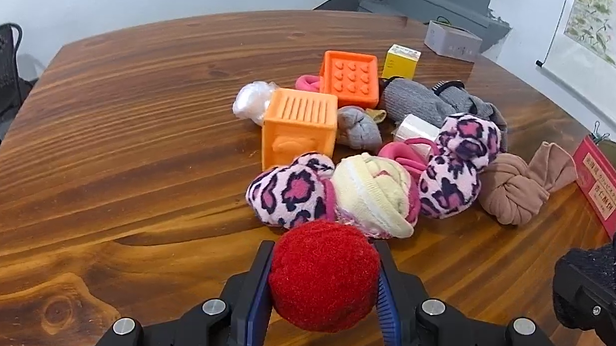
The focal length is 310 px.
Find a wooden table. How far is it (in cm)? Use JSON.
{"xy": [130, 168], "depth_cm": 23.1}
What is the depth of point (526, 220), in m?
0.221
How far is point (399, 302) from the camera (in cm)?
7.7
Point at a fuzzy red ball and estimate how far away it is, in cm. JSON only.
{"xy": [323, 275], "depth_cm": 9.1}
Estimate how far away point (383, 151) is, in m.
0.251
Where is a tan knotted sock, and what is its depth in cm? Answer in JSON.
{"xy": [516, 193], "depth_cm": 21.8}
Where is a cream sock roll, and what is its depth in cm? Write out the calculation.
Position in the image: (374, 196)
Edge pixels: (335, 197), (410, 195)
Span in pixels = √((410 − 335)² + (197 − 195)²) = 75 px
True span ≈ 4.7 cm
Distance = focal length × true span / span in pixels = 310 × 4.7 / 75 = 19.4 cm
